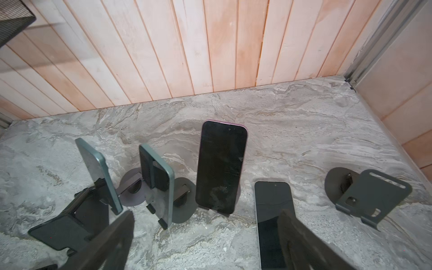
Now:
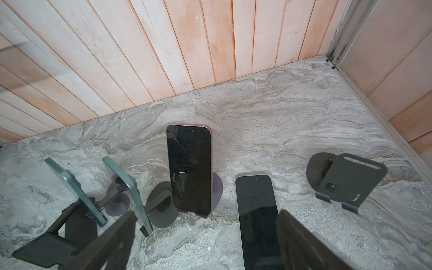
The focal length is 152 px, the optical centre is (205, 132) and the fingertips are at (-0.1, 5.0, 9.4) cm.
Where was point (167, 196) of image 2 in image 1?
[185, 193]
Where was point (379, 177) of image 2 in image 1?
[402, 196]
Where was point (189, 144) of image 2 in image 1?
[223, 141]
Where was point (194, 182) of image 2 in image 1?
[222, 180]
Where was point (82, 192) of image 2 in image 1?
[108, 176]
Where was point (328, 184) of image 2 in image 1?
[349, 198]
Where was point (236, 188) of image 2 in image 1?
[255, 192]
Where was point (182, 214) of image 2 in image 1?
[199, 211]
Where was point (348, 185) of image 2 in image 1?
[370, 200]
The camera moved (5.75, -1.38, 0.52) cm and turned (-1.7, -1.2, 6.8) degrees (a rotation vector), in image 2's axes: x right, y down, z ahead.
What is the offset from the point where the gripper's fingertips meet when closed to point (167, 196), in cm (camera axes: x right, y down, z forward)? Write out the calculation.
Match in image 1: (185, 193)
Lens distortion: small
Corrected for the turn = (185, 193) rotated by (1.7, 1.2, -6.8) degrees = (195, 189)
Shift in x = 195 − 167 = 28 px
Pixels from centre = 195 − 205 = -10 px
Depth = (focal length × move right − pixels from centre × move ahead) ÷ shift = (152 × 5.75 − (-10) × 0.52) ÷ 28 = (874 − (-5.2)) ÷ 28 = 879.2 ÷ 28 = 31.4 cm
Right of the camera ≈ -7.9 cm
Down from the camera ≈ 12.6 cm
Offset = (right, down, depth) − fingertips = (-7.9, 12.6, 31.4) − (-0.1, 5.0, 9.4) = (-7.8, 7.6, 22.0) cm
Is that point where the fingertips would close? no
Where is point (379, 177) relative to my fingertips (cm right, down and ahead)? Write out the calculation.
Match in image 1: (402, 196)
Lens distortion: small
Corrected for the turn = (402, 196) rotated by (1.7, 1.2, -6.8) degrees = (415, 168)
Shift in x = 415 − 379 = 36 px
Pixels from centre = 415 − 205 = 210 px
Depth = (focal length × move right − pixels from centre × move ahead) ÷ shift = (152 × 5.75 − 210 × 0.52) ÷ 36 = (874 − 109.2) ÷ 36 = 764.8 ÷ 36 = 21.2 cm
Right of the camera ≈ 24.5 cm
Down from the camera ≈ 6.0 cm
Offset = (right, down, depth) − fingertips = (24.5, 6.0, 21.2) − (-0.1, 5.0, 9.4) = (24.6, 1.0, 11.8) cm
Is that point where the fingertips would close? no
